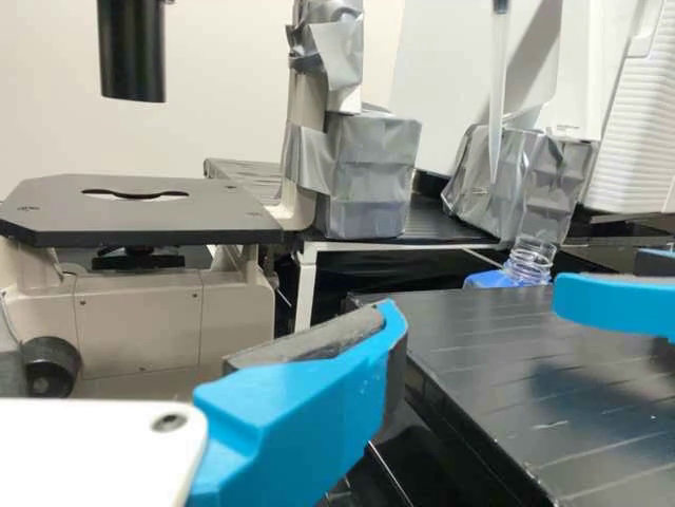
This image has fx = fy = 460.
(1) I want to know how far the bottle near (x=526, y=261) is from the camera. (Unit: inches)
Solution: 15.8 in
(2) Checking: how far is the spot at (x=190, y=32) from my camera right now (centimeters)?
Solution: 111.7 cm
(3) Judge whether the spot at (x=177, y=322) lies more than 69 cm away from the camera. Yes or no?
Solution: no
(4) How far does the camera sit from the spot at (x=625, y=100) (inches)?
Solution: 19.4 in
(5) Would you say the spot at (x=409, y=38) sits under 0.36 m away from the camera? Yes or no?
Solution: no
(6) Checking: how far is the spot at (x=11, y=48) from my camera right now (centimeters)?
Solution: 101.0 cm
